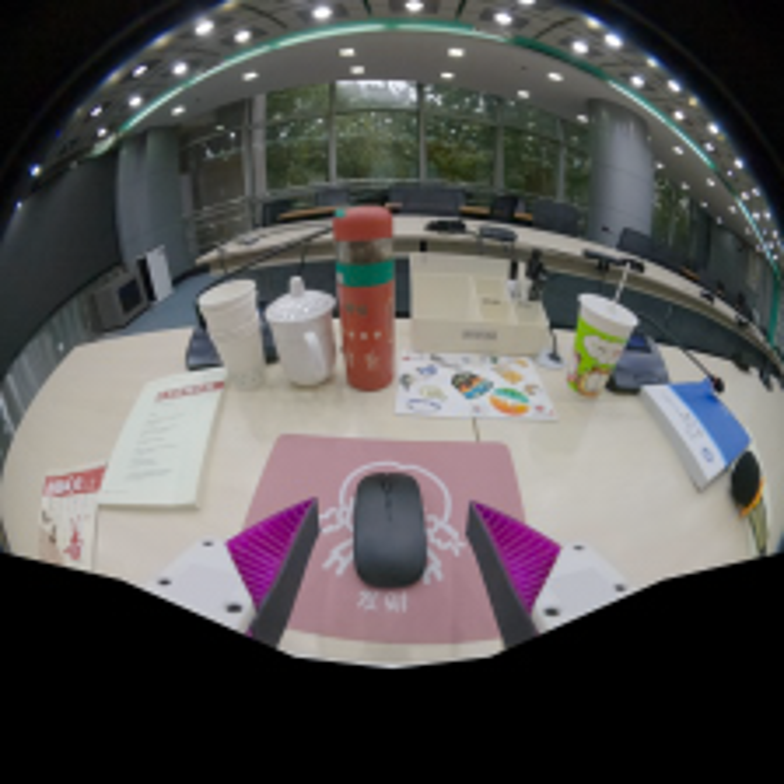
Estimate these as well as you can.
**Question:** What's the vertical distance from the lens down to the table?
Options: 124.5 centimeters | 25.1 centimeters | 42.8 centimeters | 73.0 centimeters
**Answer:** 25.1 centimeters

